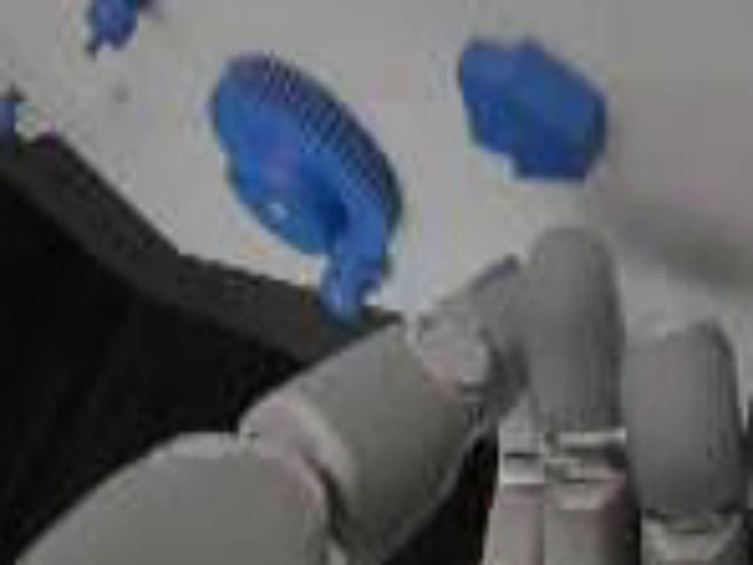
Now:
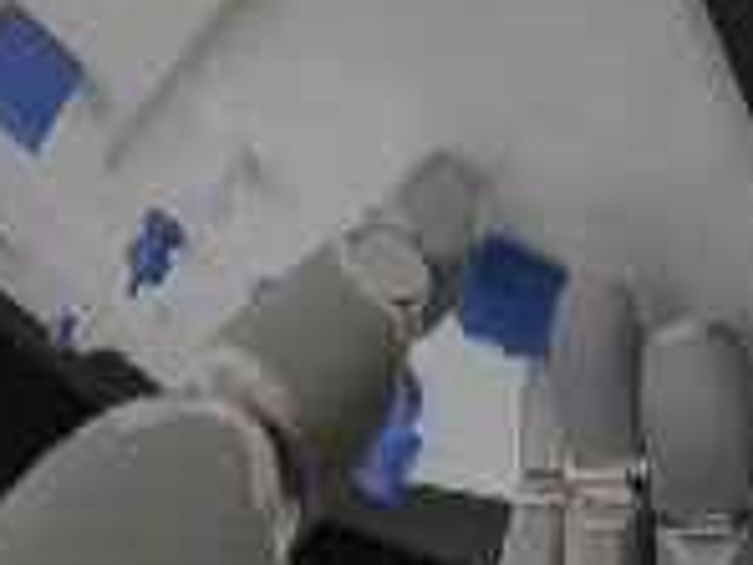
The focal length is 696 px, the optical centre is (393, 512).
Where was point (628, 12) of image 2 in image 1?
out of view
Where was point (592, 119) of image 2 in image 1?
out of view
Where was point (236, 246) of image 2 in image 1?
[216, 16]
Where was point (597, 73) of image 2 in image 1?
out of view
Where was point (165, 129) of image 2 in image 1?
out of view
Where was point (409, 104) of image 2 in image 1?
out of view
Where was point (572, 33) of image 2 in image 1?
out of view
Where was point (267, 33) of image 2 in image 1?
out of view
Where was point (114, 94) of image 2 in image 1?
out of view
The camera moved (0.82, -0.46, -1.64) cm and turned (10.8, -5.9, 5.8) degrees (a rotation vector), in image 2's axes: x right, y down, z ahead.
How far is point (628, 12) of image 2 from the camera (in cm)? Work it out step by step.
In image 1: out of view, so can't triangulate
Depth by eye ≈ 7.8 cm
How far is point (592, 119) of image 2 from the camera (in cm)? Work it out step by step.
In image 1: out of view, so can't triangulate
Depth by eye ≈ 9.6 cm
